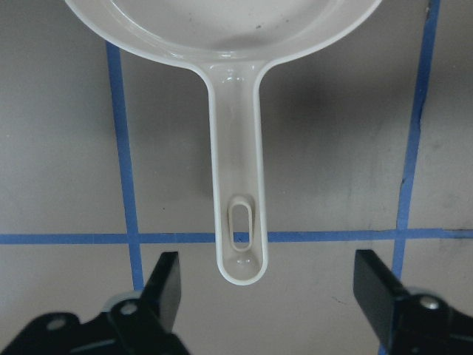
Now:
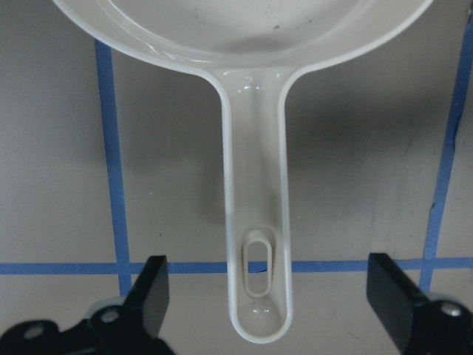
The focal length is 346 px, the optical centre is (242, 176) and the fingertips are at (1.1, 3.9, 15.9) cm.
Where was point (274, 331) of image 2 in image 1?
[253, 275]
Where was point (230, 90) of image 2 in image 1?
[215, 81]
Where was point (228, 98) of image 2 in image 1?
[213, 88]
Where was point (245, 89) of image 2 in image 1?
[228, 79]
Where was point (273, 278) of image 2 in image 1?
[254, 236]
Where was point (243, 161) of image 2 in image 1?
[225, 138]
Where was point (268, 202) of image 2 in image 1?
[249, 173]
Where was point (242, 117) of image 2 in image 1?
[225, 104]
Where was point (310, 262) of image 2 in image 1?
[295, 233]
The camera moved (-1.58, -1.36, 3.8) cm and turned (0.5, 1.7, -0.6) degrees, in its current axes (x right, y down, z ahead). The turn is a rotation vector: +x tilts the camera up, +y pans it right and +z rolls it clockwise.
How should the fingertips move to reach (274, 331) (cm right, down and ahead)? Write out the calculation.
Same point in image 1: (253, 275)
Lens distortion: small
Corrected for the turn = (253, 275) rotated by (-0.5, -1.7, 0.6) degrees = (242, 278)
Parallax in y = 278 - 331 = -53 px
Pixels from centre = 278 - 176 = 102 px
Depth = (focal length * move down - pixels from centre * move ahead) / parallax = (346 * (-1.36) - 102 * 3.8) / (-53) = (-470.56 - 387.6) / (-53) = -858.16 / (-53) = 16.2 cm
Right of the camera = (x - centre x) * depth / focal length = (274 - 242) * 16.2 / 346 = 1.5 cm
Down from the camera = (y - centre y) * depth / focal length = (331 - 176) * 16.2 / 346 = 7.3 cm
Offset = (right, down, depth) - fingertips = (1.5, 7.3, 16.2) - (1.1, 3.9, 15.9) = (0.4, 3.4, 0.3) cm
Between the fingers? no
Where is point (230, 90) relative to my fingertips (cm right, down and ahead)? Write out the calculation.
Same point in image 1: (215, 81)
Lens distortion: small
Corrected for the turn = (215, 81) rotated by (-0.5, -1.7, 0.6) degrees = (206, 84)
Parallax in x = 206 - 230 = -24 px
Pixels from centre = 206 - 242 = -36 px
Depth = (focal length * move right - pixels from centre * move ahead) / parallax = (346 * (-1.58) - (-36) * 3.8) / (-24) = (-546.68 - (-136.8)) / (-24) = -409.88 / (-24) = 17.1 cm
Right of the camera = (x - centre x) * depth / focal length = (230 - 242) * 17.1 / 346 = -0.6 cm
Down from the camera = (y - centre y) * depth / focal length = (90 - 176) * 17.1 / 346 = -4.3 cm
Offset = (right, down, depth) - fingertips = (-0.6, -4.3, 17.1) - (1.1, 3.9, 15.9) = (-1.7, -8.2, 1.2) cm
Between the fingers? no
